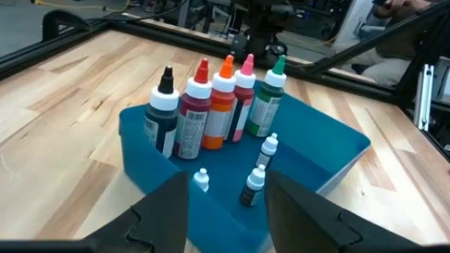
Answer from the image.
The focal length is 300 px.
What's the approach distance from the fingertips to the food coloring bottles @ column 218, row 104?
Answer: about 25.3 cm
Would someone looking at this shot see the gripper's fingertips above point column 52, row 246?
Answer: yes
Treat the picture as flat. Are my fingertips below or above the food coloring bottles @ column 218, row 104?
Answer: below
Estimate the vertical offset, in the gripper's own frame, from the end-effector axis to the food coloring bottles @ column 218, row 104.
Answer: 3.4 cm down
